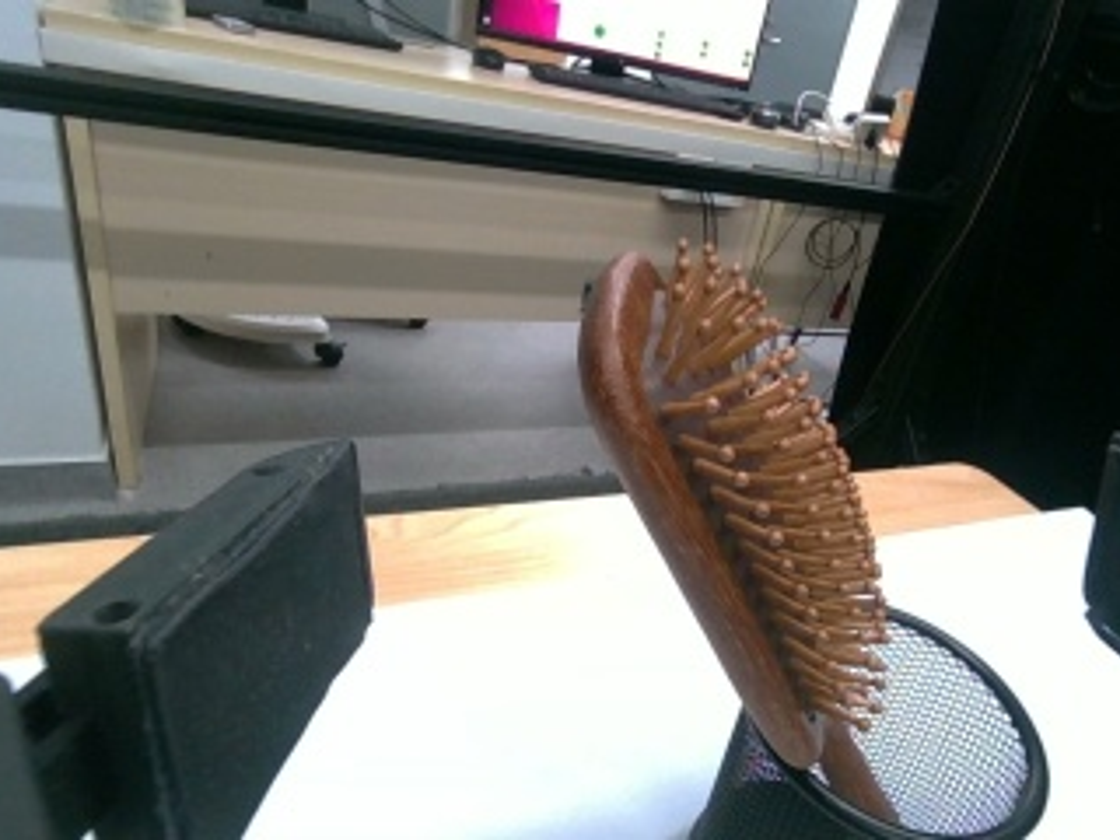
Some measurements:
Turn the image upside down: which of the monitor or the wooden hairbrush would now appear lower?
The monitor.

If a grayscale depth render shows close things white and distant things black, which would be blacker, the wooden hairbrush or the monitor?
The monitor.

